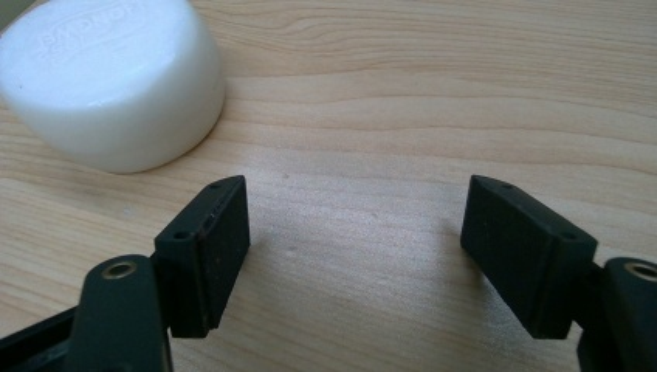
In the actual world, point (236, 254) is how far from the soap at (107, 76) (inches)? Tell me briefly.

Straight-line distance, point (236, 254) to the soap at (107, 76): 2.5 in.

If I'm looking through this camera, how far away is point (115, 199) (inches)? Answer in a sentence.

From where the picture was taken, point (115, 199) is about 4.6 in away.

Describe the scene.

A gripper with two open jaws is held over a surface with a wood-grain pattern. A smooth, rounded item with raised lettering on top sits at the upper left. The space between the jaws is empty.

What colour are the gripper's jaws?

The gripper's jaws are black.

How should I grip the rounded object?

Close the jaws gently around its sides, as its smooth, rounded surface could slip.

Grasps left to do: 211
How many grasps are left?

There are 211 grasps left to do.

